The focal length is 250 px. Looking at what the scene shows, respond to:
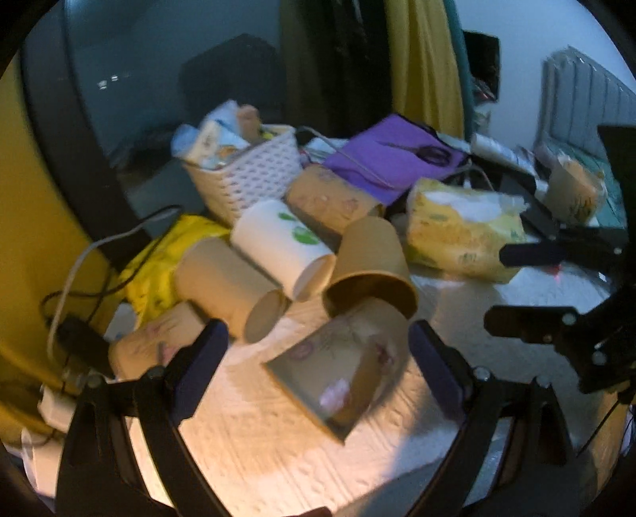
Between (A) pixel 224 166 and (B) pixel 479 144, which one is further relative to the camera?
(B) pixel 479 144

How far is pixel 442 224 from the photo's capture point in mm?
173

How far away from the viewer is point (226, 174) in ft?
0.631

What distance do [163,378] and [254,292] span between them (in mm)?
110

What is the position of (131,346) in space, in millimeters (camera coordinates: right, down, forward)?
(-142, 69, 138)

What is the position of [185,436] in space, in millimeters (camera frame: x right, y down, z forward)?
(-110, 152, 141)

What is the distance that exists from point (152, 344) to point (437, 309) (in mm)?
233

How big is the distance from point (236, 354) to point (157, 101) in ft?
1.123

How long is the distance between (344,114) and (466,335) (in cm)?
83.1

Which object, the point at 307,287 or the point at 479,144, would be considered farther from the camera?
the point at 479,144

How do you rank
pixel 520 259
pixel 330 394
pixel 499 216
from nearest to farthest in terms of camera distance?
1. pixel 330 394
2. pixel 520 259
3. pixel 499 216

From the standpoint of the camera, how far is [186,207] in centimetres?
30.2

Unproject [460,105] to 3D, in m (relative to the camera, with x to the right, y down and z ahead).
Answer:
(0.542, -0.569, 0.661)

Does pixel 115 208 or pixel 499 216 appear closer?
pixel 499 216

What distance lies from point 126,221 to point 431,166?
0.396 meters

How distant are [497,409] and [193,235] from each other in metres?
0.251

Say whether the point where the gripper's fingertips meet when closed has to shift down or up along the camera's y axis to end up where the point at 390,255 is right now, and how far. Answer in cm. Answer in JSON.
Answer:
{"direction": "up", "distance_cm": 3.6}

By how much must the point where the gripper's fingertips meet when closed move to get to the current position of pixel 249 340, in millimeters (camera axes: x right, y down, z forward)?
(-52, 31, 50)

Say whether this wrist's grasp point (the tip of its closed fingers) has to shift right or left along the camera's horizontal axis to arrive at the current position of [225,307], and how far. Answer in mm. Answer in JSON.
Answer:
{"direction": "left", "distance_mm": 68}

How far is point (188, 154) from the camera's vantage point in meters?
0.189

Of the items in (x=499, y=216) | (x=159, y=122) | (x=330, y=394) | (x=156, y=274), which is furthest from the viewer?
(x=159, y=122)

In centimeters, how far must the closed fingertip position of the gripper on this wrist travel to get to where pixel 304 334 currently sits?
7.5

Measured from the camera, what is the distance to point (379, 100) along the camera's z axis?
2.314 feet

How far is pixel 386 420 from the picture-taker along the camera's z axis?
13.8 cm

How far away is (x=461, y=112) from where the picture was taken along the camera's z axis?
0.678m

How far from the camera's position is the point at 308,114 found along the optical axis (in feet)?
2.408

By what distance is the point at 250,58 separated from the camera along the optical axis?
1.259 feet
